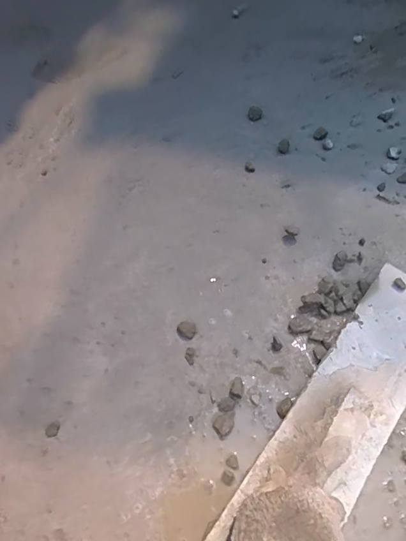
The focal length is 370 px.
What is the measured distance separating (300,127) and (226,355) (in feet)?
1.704

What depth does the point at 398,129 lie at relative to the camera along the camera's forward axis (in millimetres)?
778

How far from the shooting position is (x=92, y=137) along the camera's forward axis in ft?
2.695

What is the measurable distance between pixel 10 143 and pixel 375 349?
0.817 metres

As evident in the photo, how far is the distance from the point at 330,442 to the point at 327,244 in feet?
1.108

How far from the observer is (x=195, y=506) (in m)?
0.459

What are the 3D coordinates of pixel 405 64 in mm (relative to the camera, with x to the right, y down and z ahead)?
(484, -493, 885)

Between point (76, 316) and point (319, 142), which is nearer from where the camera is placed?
point (76, 316)

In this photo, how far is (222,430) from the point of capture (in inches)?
19.34

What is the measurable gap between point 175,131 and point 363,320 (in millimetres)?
565

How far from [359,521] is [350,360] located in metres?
0.190

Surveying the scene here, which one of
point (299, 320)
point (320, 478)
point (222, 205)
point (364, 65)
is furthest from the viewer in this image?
point (364, 65)

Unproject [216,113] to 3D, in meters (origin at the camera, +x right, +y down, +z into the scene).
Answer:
(0.030, -0.357, 0.841)

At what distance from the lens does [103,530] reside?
1.486 ft

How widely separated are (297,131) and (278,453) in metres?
0.622

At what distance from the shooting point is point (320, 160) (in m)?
0.739

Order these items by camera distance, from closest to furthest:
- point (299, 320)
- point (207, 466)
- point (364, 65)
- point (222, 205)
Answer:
point (207, 466) < point (299, 320) < point (222, 205) < point (364, 65)

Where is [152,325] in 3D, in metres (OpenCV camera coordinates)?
(-0.080, 0.086, 0.581)

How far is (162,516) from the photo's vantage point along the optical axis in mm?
457

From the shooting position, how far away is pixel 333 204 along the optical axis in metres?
0.680

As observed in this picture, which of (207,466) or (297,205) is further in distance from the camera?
(297,205)

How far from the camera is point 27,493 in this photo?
0.475 meters

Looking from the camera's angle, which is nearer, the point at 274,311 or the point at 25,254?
the point at 274,311
